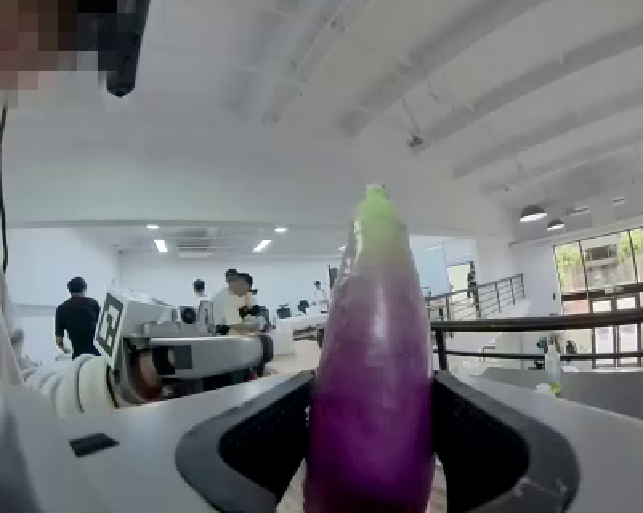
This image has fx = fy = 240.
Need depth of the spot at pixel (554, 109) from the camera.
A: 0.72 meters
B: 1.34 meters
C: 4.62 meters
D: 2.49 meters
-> D
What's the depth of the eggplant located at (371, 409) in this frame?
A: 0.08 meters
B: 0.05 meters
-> A
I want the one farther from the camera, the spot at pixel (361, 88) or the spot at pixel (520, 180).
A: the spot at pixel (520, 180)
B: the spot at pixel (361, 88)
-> A
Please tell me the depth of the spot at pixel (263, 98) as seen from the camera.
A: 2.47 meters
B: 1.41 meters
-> A
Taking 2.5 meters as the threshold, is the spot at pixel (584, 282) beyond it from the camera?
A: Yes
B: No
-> A
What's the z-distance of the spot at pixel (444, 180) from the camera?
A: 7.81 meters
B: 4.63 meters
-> B
